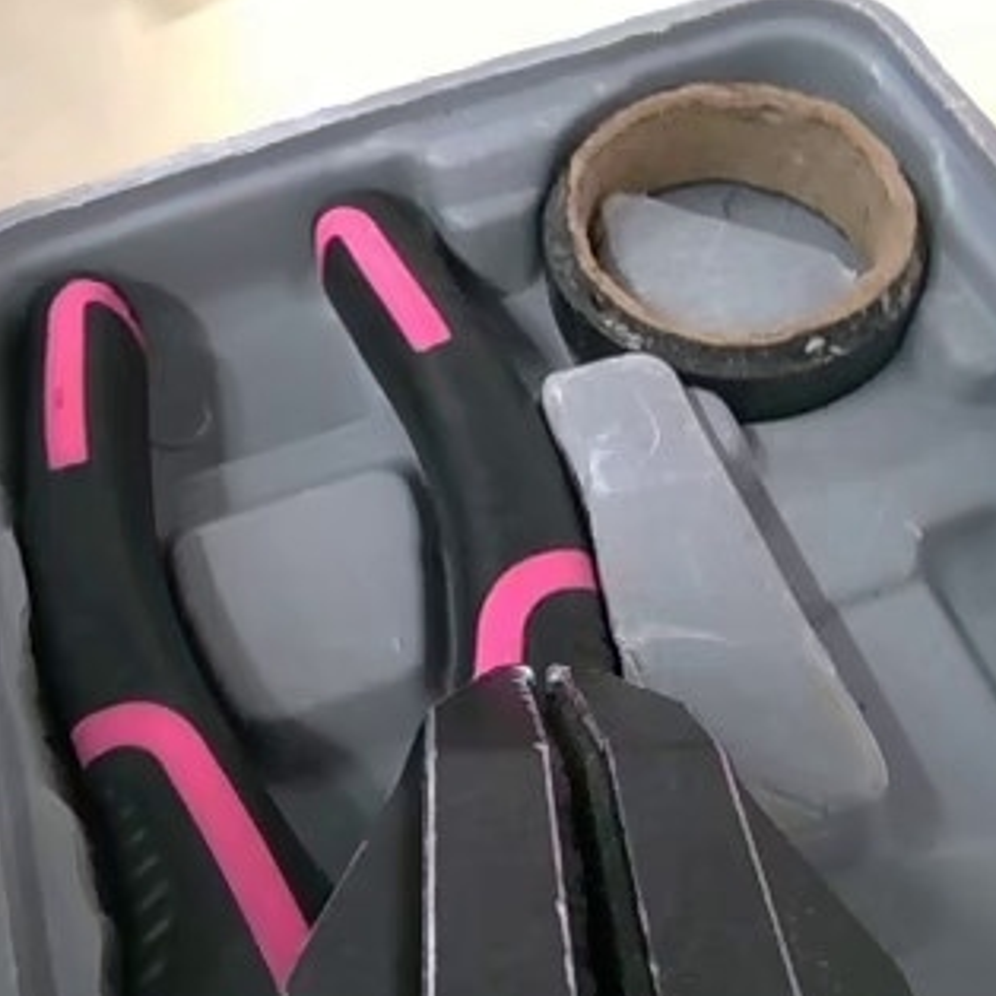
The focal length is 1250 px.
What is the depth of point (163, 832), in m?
0.101
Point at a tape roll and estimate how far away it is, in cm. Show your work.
Position in the image: (785, 144)
Edge pixels: (564, 172), (912, 310)
Apparent span = sqrt((912 - 564)**2 + (310 - 172)**2) = 374 px
Real span ~ 3.9 cm
Depth = focal length * real span / apparent span = 1250 * 3.9 / 374 = 13.0 cm
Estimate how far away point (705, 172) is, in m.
0.139
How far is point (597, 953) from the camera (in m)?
0.064
